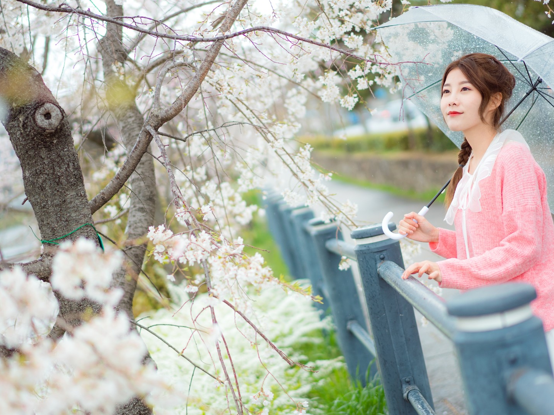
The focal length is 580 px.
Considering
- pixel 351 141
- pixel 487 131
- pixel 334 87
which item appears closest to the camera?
pixel 487 131

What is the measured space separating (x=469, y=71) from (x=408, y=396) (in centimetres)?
113

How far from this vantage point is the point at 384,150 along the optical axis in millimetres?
14679

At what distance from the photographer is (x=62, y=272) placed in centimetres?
120

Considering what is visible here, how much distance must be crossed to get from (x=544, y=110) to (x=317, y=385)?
2.01 meters

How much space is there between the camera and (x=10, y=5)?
2.89 metres

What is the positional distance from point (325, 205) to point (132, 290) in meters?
1.15

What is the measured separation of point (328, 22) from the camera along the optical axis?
276 centimetres

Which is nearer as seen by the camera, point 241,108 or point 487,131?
point 487,131

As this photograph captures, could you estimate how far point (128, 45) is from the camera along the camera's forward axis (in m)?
3.08

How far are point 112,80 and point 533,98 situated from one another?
1848 millimetres

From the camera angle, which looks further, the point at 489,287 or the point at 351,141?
the point at 351,141

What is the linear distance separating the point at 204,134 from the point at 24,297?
2.36 m

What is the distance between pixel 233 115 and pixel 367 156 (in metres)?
11.8

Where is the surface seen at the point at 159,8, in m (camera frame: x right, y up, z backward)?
(-0.75, 1.27, -3.75)

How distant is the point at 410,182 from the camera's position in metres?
11.5

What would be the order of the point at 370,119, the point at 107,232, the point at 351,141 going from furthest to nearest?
the point at 370,119 → the point at 351,141 → the point at 107,232

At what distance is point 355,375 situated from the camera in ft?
10.9

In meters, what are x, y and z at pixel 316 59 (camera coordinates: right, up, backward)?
(0.24, 0.91, -3.58)

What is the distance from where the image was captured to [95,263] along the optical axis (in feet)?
3.96

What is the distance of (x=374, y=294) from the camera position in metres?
2.07

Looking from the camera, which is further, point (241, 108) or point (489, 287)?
point (241, 108)

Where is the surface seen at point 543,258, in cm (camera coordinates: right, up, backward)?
(82, -16, -179)
